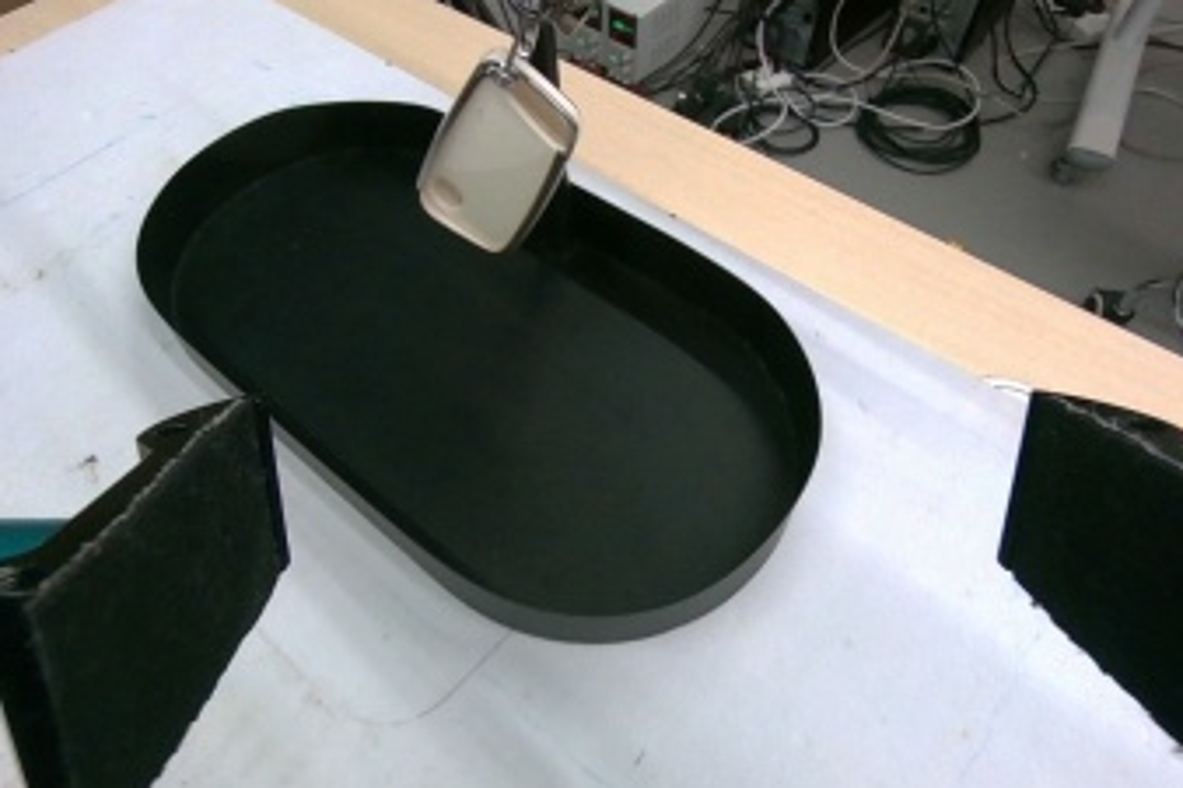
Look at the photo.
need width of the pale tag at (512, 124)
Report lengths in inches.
About 1.4 in.
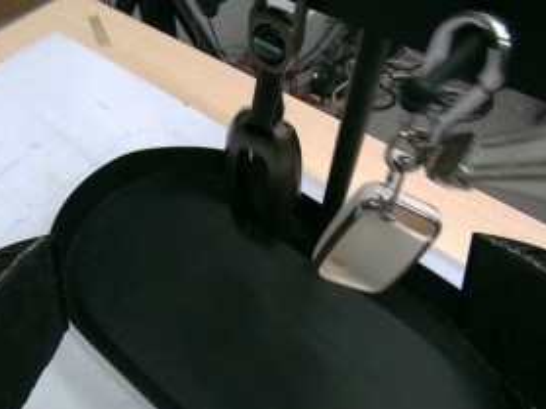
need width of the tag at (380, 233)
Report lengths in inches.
About 1.5 in.
